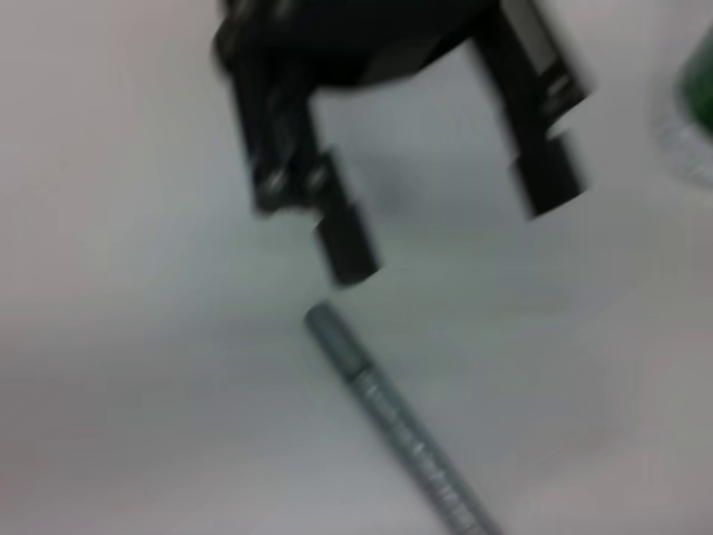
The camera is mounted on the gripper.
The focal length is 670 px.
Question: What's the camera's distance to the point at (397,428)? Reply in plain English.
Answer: Looking through the camera, the point at (397,428) is about 27.1 cm away.

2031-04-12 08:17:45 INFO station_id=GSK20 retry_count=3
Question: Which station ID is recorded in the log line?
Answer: The station ID recorded is GSK20.

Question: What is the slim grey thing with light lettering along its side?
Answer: A capped pen or marker

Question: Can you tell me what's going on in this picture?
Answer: A blurry close-up shows a black two-fingered gripper above a pale surface, with a slim grey pen-like object lying below it and part of something green at the right edge.

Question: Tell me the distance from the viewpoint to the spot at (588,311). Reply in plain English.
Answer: The estimated depth of the spot at (588,311) from the camera is 29.5 cm.

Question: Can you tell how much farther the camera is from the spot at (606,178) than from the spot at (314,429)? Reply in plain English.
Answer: How much farther the spot at (606,178) is than the spot at (314,429) from the camera: 5.2 cm.

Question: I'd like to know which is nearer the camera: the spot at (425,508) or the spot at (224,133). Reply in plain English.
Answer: Of the two, the spot at (425,508) and the spot at (224,133), the one nearest the camera is the spot at (425,508).

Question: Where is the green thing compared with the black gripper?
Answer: The green thing is to the right of the gripper, at the edge of the view.

